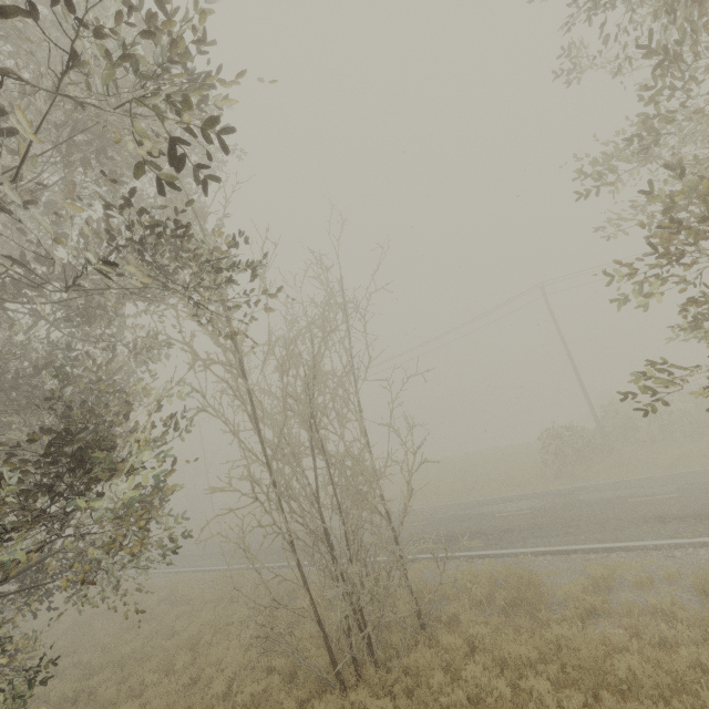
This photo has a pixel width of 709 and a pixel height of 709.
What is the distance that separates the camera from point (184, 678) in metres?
9.57

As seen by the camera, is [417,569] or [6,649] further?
[417,569]

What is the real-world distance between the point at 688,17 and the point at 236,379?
8965 mm

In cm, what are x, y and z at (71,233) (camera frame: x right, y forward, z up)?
(-269, 337, 115)

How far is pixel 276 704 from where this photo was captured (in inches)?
294

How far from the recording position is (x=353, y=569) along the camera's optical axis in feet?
23.7

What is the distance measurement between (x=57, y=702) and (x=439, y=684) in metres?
11.3

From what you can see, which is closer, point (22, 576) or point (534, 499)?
point (22, 576)

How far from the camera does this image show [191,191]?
10.7m

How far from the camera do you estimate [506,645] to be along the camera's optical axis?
7148mm

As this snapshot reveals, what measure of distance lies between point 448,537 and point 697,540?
7.91 m

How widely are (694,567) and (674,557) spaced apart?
64cm

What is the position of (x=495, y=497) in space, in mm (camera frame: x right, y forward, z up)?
(7545, 18938, -7664)

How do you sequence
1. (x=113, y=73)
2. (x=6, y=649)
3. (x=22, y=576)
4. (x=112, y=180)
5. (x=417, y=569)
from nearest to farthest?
1. (x=113, y=73)
2. (x=112, y=180)
3. (x=6, y=649)
4. (x=22, y=576)
5. (x=417, y=569)

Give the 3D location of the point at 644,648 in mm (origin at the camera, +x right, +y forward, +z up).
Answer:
(5503, 6734, -5587)

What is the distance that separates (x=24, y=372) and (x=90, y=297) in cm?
294

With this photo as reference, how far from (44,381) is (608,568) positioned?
12763mm

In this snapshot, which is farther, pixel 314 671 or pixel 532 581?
pixel 532 581

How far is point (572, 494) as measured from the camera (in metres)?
15.9

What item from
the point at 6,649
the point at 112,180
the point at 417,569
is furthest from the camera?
the point at 417,569

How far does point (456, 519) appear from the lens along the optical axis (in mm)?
16781
